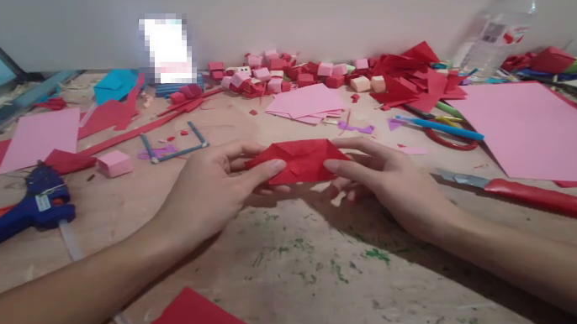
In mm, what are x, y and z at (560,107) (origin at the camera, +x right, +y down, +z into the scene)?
(489, -132, 471)

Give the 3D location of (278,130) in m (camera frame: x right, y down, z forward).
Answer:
(-0.015, -0.064, 0.406)

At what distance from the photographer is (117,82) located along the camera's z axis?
484 mm

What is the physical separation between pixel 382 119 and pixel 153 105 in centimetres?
40.2

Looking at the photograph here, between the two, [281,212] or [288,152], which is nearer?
[288,152]

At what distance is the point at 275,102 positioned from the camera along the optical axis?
46.4 centimetres

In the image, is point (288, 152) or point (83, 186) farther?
point (83, 186)

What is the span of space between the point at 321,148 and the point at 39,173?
0.33m

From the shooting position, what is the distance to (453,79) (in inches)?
20.04

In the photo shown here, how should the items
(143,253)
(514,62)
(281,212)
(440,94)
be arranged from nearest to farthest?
(143,253)
(281,212)
(440,94)
(514,62)

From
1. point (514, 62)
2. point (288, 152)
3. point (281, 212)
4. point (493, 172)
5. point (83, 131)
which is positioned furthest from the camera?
point (514, 62)

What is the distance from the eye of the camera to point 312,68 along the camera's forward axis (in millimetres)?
501

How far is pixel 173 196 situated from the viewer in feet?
0.76

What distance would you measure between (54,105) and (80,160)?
0.694 feet

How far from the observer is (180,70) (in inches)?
19.97

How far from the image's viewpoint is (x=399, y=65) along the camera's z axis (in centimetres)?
50.3

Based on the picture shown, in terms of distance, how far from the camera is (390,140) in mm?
396

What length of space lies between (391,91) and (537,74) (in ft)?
1.25

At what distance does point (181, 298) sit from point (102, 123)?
0.35 meters

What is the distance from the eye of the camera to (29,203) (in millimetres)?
282

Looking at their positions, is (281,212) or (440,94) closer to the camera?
(281,212)

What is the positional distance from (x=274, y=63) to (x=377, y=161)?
1.196 ft

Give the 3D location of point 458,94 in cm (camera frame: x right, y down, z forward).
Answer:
(32.5, -17.1, 49.0)
